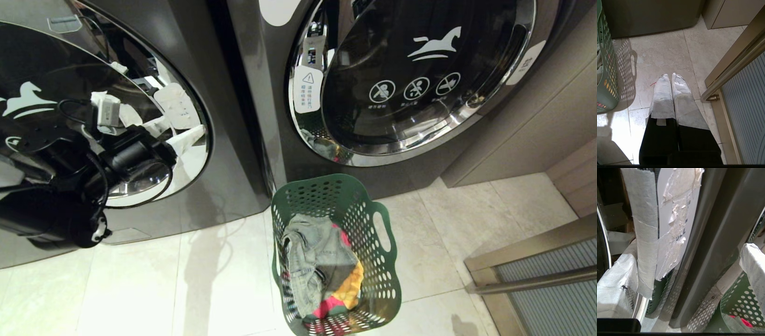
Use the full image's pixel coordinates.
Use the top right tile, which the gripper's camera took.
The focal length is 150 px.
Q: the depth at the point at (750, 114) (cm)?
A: 46.6 centimeters
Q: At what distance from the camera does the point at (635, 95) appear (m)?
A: 0.656 meters
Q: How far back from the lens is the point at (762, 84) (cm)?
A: 40.6 centimeters
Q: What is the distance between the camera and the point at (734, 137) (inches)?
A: 22.0 inches
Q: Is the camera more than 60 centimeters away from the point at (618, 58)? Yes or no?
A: Yes
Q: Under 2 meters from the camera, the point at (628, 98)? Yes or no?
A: Yes
